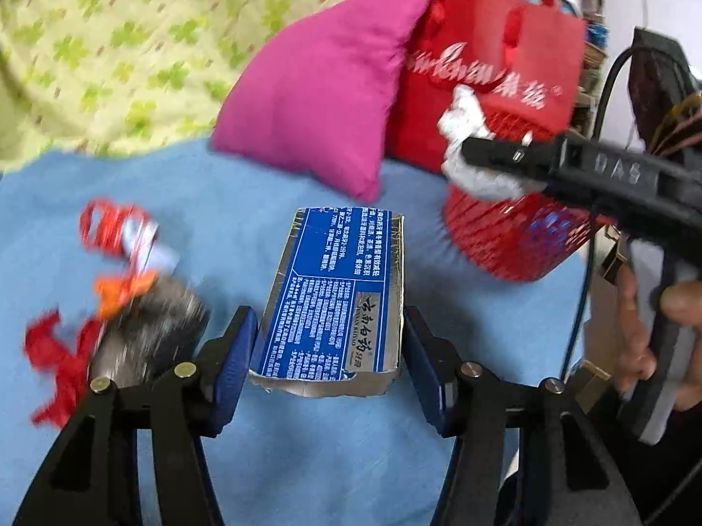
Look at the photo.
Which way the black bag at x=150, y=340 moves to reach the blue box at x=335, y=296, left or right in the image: right.
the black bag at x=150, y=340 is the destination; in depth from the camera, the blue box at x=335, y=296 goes farther
